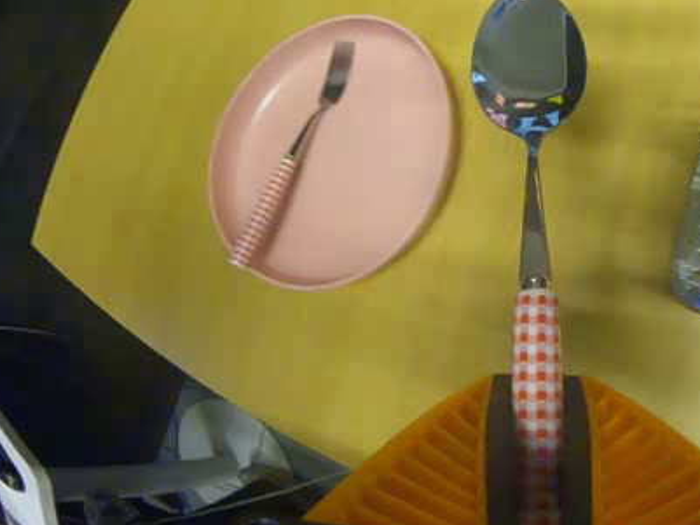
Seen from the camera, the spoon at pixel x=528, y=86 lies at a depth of 17.7 cm.
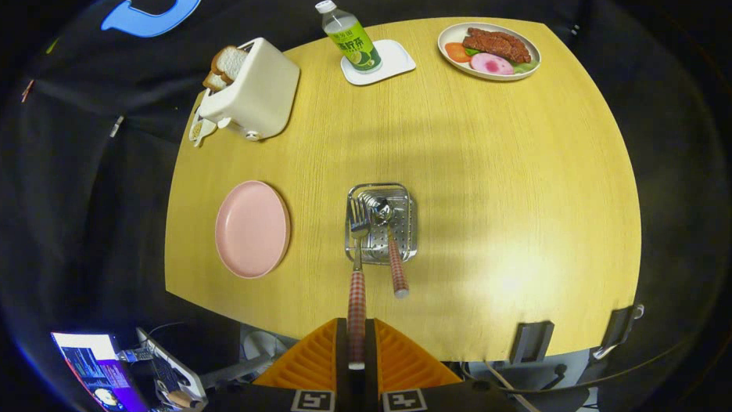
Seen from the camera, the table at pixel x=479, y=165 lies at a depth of 34.6 cm.
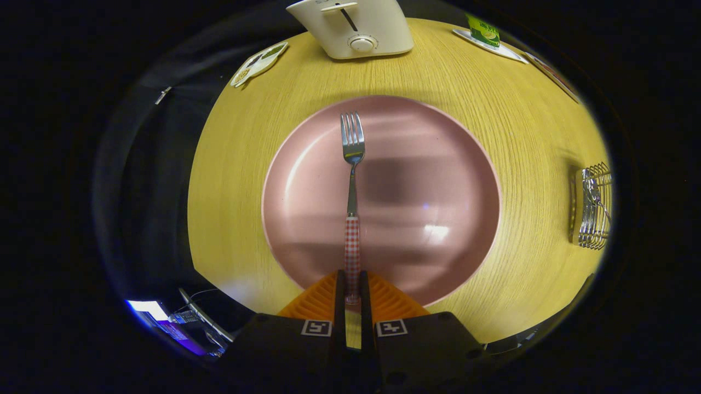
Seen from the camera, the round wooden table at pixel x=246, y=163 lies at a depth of 21.3 cm.
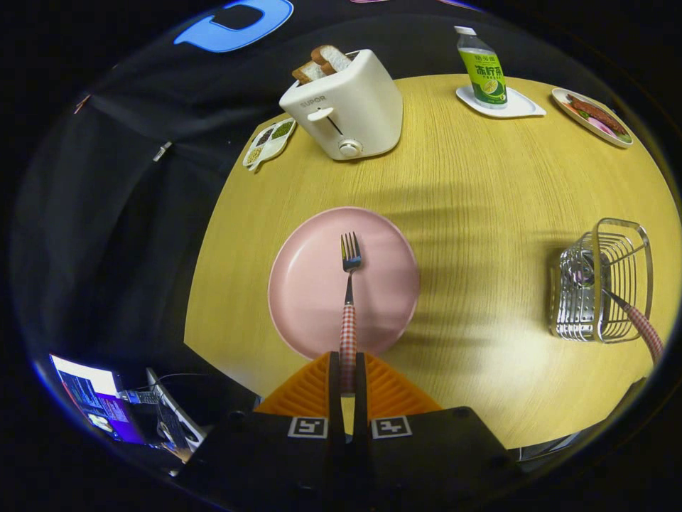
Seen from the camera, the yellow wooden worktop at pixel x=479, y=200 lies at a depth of 23.1 cm.
